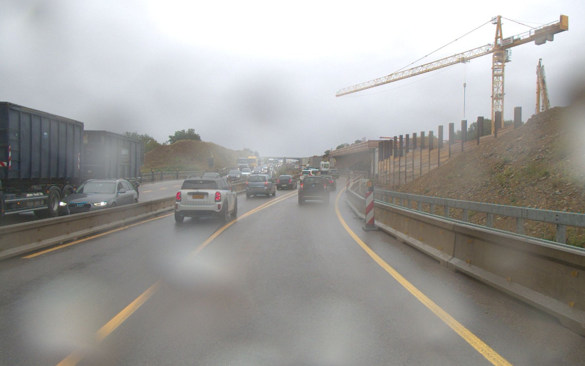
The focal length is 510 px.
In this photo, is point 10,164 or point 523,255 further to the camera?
point 10,164

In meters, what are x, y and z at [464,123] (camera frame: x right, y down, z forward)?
(14.50, -4.79, 43.28)

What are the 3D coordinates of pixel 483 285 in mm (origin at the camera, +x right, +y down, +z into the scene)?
(2879, 1481, 7753)

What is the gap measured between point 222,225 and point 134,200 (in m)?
4.70

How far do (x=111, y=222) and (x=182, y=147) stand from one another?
3312 mm

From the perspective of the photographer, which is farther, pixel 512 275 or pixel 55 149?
pixel 55 149

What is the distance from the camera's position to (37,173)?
18660 mm

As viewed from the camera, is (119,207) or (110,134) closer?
(119,207)

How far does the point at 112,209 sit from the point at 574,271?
13142 mm

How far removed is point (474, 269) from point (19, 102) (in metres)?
15.3

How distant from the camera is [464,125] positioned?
43294mm

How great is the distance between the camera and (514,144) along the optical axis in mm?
24889

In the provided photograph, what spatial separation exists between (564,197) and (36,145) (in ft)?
54.9

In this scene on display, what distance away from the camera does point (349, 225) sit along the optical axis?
16.5 meters

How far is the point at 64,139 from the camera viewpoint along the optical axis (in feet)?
68.6

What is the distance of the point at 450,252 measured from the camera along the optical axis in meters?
9.77

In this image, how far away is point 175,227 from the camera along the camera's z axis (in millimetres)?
16984

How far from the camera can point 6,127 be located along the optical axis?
17.0 m

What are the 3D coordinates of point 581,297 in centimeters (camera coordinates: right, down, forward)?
(314, 118, 557)

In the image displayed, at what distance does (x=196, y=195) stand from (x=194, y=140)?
1738mm

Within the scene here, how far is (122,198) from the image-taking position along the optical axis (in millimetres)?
18198

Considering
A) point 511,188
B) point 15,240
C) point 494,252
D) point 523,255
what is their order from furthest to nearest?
point 511,188
point 15,240
point 494,252
point 523,255

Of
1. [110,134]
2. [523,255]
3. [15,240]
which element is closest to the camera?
[523,255]
